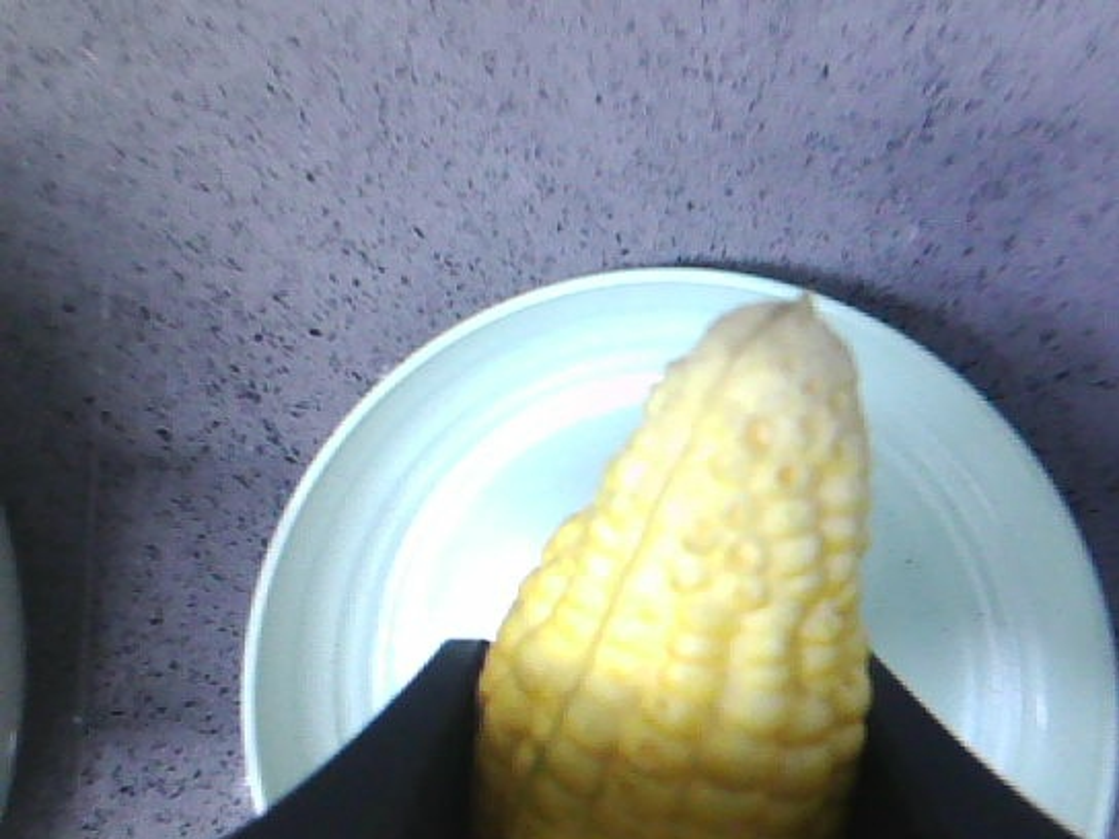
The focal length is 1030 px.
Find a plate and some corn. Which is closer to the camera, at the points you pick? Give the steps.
Plate: at (426, 504), depth ~ 25.7 cm
Corn: at (673, 683), depth ~ 10.2 cm
Compare the depths: 10.2 < 25.7
Closer: corn
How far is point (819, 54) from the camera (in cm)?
26.9
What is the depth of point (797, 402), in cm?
10.0
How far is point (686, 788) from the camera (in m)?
0.10
